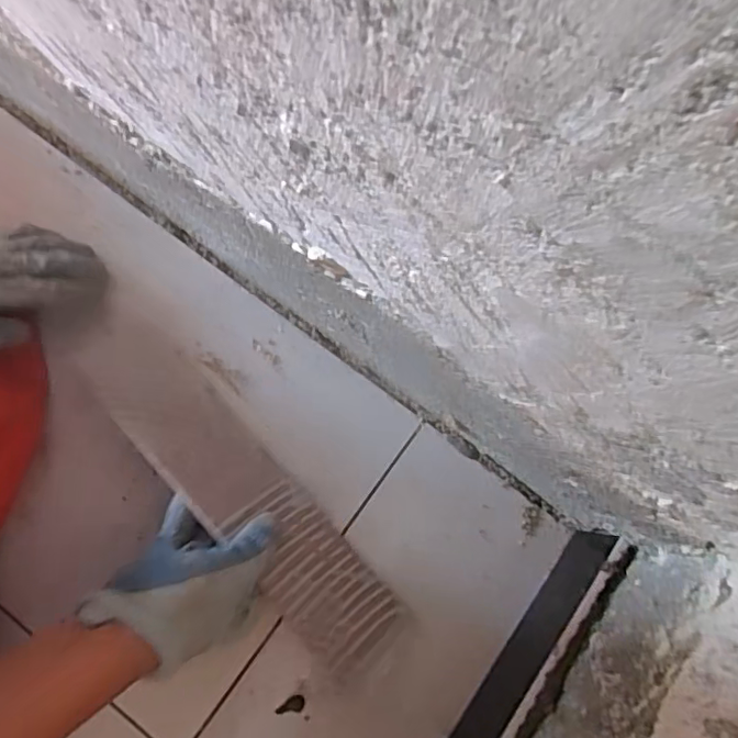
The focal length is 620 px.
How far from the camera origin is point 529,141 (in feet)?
0.556

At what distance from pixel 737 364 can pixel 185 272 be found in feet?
1.505

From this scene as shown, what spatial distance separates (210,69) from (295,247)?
137 mm

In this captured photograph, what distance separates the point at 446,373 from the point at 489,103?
0.250 meters

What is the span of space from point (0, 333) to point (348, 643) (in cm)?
36.4

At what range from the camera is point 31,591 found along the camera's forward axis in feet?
1.604

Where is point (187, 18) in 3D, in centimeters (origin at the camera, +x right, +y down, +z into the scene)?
(-7.0, -13.4, 22.7)

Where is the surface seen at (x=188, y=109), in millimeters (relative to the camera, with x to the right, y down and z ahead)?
(-93, -133, 306)

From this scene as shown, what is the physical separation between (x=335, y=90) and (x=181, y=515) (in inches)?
13.75

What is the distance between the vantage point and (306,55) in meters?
0.200

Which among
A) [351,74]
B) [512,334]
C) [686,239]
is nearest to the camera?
[686,239]

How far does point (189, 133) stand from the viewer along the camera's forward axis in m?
0.334

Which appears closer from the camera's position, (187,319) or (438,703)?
(438,703)

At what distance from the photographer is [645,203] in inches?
6.46

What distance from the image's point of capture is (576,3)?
12.6 cm

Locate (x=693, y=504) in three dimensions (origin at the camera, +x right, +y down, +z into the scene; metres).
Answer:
(0.169, 0.070, 0.337)

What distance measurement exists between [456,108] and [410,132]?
0.090ft

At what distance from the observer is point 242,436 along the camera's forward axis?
0.515 m

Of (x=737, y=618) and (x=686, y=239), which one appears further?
(x=737, y=618)

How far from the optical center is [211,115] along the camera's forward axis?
0.293m

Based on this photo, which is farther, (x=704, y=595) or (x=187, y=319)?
(x=187, y=319)

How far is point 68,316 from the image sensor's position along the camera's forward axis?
0.489 m

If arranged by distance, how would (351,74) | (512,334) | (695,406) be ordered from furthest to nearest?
1. (512,334)
2. (695,406)
3. (351,74)
